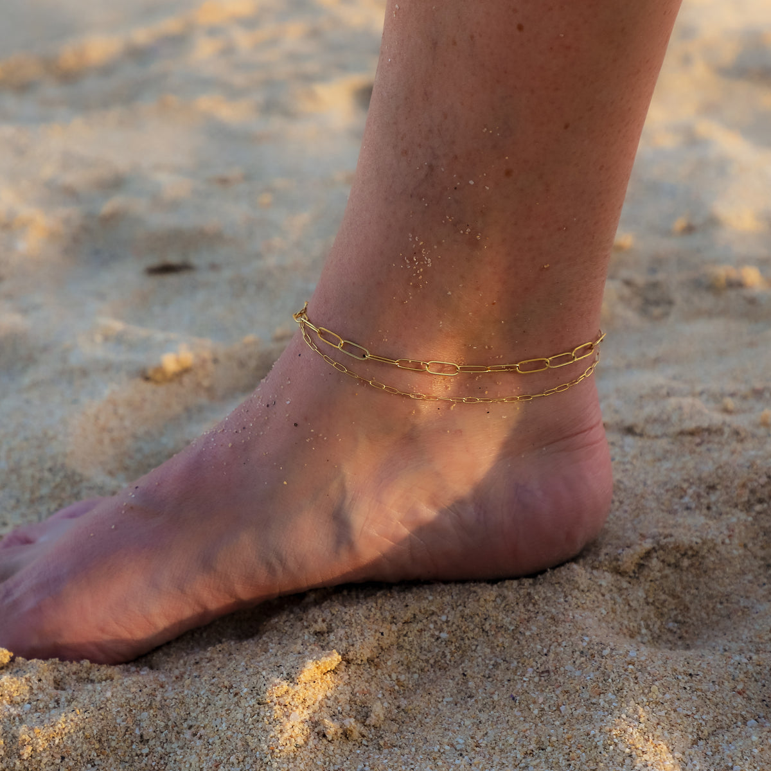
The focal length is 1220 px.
The thin gold chain seen at (460,367) — depth (cm)? Write numbers in words.
Answer:
Thirty-six centimetres
